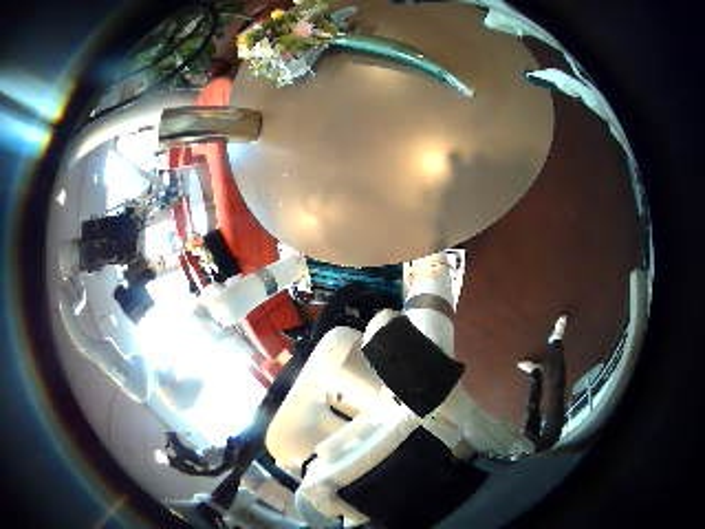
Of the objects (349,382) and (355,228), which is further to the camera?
(355,228)

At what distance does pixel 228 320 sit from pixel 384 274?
1.389 ft

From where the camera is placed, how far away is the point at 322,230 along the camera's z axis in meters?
0.381

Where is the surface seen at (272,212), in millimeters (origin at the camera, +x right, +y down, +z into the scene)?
(-217, -139, 449)

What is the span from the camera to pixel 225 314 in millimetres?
344

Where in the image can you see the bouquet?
(298, 40)

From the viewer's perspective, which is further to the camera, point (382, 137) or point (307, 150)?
point (307, 150)

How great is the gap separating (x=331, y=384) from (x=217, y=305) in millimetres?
354

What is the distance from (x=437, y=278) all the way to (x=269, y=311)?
1732 mm

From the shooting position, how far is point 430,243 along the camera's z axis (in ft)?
0.887

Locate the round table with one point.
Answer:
(408,177)

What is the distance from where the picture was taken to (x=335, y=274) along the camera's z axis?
510mm

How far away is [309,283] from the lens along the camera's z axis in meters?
0.578

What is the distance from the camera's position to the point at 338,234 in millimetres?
364

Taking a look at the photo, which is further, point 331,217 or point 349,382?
point 331,217

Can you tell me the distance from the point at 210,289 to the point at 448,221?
1.843 ft

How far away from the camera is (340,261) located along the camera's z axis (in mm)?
388

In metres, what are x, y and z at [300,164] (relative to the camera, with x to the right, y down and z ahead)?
(-0.106, -0.221, 0.341)

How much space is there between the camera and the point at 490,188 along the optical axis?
0.187m
